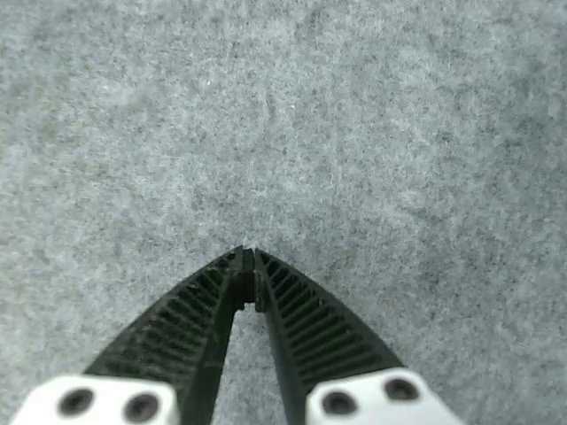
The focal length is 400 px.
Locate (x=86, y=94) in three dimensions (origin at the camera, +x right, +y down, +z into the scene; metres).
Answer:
(-0.067, -0.039, 0.140)

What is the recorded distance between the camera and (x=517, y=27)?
14.8 cm

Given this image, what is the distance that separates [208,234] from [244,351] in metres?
0.041

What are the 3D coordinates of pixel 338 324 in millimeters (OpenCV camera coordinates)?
(14, 27, 93)

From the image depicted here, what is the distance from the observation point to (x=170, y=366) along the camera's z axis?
81 mm

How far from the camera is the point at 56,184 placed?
138 mm

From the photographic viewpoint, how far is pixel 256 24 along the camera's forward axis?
144 mm

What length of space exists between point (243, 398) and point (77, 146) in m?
0.103

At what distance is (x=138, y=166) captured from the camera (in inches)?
5.50

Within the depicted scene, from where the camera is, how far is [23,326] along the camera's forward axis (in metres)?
0.135

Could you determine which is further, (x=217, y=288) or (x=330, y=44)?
(x=330, y=44)

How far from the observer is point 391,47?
14.5 cm

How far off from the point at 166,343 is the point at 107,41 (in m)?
0.109

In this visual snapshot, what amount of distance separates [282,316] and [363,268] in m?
0.049

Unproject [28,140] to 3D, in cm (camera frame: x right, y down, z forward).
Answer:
(-8.6, -2.3, 13.9)

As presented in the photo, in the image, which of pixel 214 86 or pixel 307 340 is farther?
pixel 214 86

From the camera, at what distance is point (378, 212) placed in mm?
142

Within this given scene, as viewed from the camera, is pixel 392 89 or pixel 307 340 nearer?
pixel 307 340

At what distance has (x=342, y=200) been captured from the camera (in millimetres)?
142

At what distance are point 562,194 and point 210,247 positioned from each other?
0.418ft
